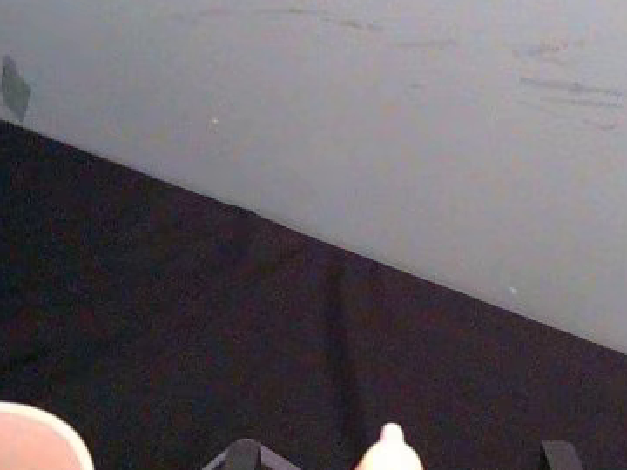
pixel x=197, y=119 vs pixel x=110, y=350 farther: Pixel x=197, y=119.
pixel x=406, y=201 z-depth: 0.49 meters.
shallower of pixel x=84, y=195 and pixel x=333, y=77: Pixel x=333, y=77.
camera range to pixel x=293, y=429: 0.37 meters.
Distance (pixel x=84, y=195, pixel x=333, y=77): 0.28 meters.
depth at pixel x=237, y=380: 0.41 meters.
